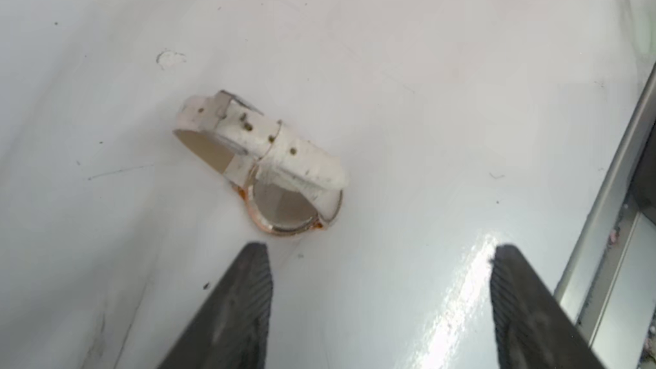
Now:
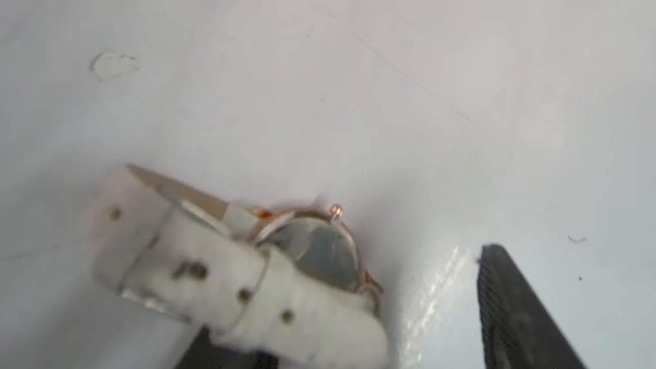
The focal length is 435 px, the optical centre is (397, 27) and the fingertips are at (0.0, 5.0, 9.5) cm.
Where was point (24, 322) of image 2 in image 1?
[126, 210]
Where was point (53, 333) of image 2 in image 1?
[141, 217]
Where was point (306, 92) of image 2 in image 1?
[296, 74]
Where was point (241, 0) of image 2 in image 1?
[252, 15]
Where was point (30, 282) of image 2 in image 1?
[127, 187]
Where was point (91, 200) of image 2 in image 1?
[160, 140]
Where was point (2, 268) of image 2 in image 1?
[111, 178]
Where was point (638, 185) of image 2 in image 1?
[551, 140]
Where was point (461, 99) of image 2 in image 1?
[409, 78]
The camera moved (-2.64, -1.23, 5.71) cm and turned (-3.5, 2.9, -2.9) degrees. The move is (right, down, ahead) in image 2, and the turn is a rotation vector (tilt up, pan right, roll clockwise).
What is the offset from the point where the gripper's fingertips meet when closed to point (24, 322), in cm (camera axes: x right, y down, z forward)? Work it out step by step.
In image 1: (126, 210)
Lens distortion: small
With the camera's turn undone = (126, 210) rotated by (3.5, -2.9, 2.9) degrees = (93, 171)
Parallax in y = 171 - 322 = -151 px
Pixels from centre = 171 - 27 = 144 px
Depth = (focal length × move down - pixels from centre × move ahead) / parallax = (435 × (-1.23) - 144 × 5.71) / (-151) = (-535.05 - 822.24) / (-151) = -1357.29 / (-151) = 9.0 cm
Right of the camera ≈ -7.7 cm
Down from the camera ≈ 5.7 cm
Offset = (right, down, depth) - fingertips = (-7.7, 5.7, 9.0) - (0.0, 5.0, 9.5) = (-7.7, 0.7, -0.5) cm
Between the fingers? no
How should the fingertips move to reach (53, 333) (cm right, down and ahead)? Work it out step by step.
In image 1: (141, 217)
Lens distortion: small
With the camera's turn undone = (141, 217) rotated by (3.5, -2.9, 2.9) degrees = (108, 178)
Parallax in y = 178 - 333 = -155 px
Pixels from centre = 178 - 27 = 151 px
Depth = (focal length × move down - pixels from centre × move ahead) / parallax = (435 × (-1.23) - 151 × 5.71) / (-155) = (-535.05 - 862.21) / (-155) = -1397.26 / (-155) = 9.0 cm
Right of the camera ≈ -7.2 cm
Down from the camera ≈ 6.0 cm
Offset = (right, down, depth) - fingertips = (-7.2, 6.0, 9.0) - (0.0, 5.0, 9.5) = (-7.2, 1.0, -0.5) cm
Between the fingers? no
